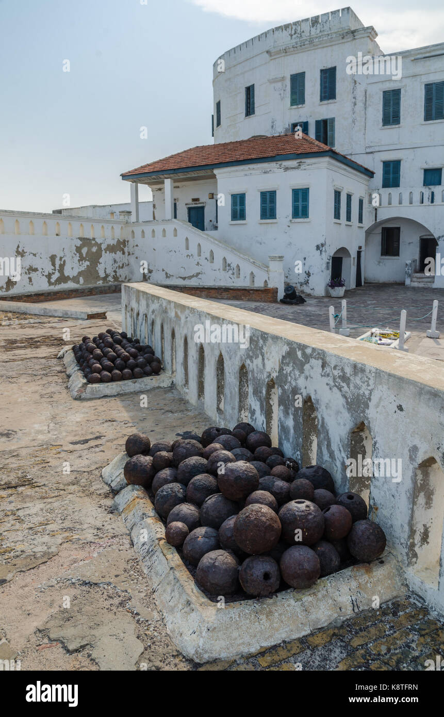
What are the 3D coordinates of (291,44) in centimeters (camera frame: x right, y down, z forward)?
(404, -1823, 3047)

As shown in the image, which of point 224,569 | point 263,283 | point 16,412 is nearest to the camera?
point 224,569

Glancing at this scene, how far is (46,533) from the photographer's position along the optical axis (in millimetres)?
3896

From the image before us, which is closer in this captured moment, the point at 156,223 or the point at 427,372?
the point at 427,372

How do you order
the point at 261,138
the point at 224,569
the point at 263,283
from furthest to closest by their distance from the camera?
the point at 261,138, the point at 263,283, the point at 224,569

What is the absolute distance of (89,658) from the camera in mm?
2615

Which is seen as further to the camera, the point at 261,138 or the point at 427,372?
the point at 261,138

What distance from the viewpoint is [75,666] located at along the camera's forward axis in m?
2.57

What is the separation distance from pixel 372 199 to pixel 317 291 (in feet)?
27.3

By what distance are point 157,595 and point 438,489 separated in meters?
1.79

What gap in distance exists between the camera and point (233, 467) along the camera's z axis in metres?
3.54

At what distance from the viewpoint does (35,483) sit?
188 inches

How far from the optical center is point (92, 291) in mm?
25719

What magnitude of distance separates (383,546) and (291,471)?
2.98 ft

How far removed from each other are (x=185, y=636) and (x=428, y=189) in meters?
29.6

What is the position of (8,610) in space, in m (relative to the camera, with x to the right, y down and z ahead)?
(-1.22, 1.44, 2.99)

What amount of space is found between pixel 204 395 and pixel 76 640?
12.7 feet

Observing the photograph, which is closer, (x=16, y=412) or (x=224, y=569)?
(x=224, y=569)

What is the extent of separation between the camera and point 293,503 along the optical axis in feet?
10.6

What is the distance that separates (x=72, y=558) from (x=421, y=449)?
92.9 inches

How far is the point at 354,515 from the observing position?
11.0ft

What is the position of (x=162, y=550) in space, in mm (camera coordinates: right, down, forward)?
(-381, 1234, 3375)

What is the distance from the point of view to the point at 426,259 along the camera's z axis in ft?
98.5
